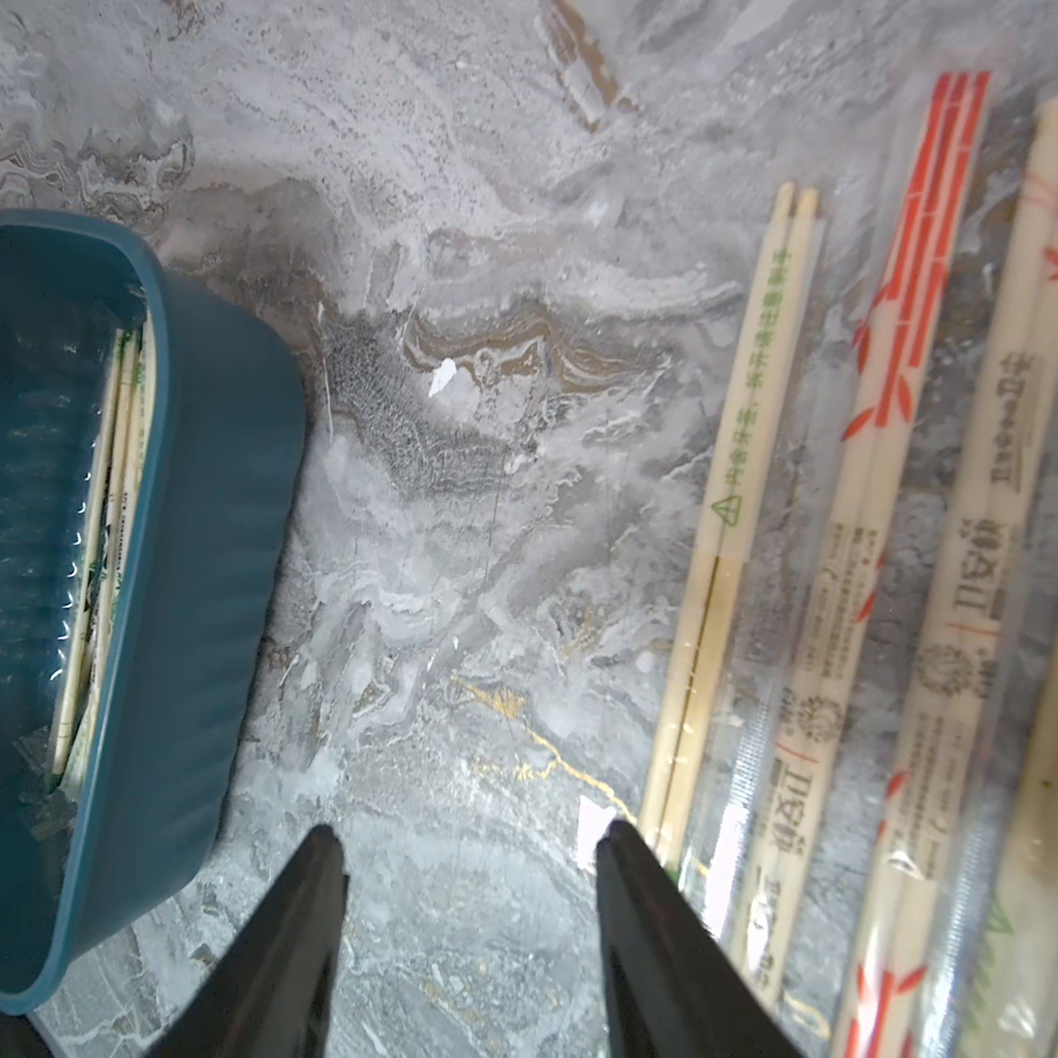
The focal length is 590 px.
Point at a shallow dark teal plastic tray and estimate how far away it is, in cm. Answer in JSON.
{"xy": [60, 277], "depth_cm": 23.9}
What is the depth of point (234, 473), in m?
0.19
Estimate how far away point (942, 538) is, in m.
0.12
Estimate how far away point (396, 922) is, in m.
0.20
